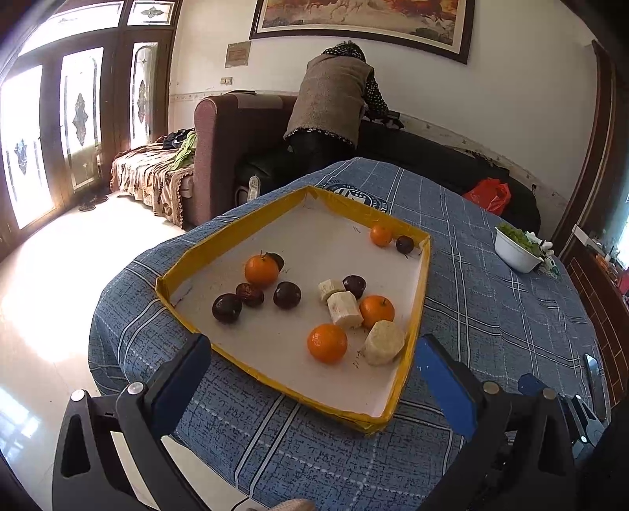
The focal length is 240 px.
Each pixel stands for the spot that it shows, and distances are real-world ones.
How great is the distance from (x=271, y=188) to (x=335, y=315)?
108.3 cm

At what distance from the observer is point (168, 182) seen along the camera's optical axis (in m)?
1.423

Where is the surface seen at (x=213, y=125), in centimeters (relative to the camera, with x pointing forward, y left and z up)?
(107.5, 54.3, 75.2)

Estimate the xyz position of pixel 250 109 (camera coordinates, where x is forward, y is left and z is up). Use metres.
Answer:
(1.193, 0.374, 0.922)

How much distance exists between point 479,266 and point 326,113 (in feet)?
3.039

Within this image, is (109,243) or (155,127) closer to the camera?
(109,243)

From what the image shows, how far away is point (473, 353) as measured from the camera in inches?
9.25

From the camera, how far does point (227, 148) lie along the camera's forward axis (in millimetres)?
1240

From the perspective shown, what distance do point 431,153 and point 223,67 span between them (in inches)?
87.99

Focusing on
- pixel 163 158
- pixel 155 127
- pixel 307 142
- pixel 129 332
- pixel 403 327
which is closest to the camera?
pixel 129 332

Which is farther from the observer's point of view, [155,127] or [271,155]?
[155,127]

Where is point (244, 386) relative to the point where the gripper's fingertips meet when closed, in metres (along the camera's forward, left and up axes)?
(0.037, 0.054, -0.060)

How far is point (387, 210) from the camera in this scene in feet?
1.597

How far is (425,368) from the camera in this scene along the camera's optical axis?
0.303 ft

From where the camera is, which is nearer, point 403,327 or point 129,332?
point 129,332

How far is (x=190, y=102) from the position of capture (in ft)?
7.095

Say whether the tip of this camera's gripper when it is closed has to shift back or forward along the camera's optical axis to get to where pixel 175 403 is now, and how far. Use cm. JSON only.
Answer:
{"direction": "back", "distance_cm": 6.6}

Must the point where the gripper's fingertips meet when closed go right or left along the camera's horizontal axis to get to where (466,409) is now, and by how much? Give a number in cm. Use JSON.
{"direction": "right", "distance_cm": 5.1}

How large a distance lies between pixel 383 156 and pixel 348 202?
133.7 cm

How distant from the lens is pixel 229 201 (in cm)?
150.7

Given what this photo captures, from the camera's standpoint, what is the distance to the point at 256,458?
12.9 cm

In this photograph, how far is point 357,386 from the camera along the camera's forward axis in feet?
0.618

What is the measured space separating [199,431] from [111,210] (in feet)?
7.899

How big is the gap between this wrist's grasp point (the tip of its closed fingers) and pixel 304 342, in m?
0.093

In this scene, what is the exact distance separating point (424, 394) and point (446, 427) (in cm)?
4.3

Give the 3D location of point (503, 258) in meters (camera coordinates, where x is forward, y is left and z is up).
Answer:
(0.412, -0.419, 0.014)

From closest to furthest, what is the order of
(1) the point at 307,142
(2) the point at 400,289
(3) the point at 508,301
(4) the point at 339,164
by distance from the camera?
(2) the point at 400,289, (3) the point at 508,301, (4) the point at 339,164, (1) the point at 307,142
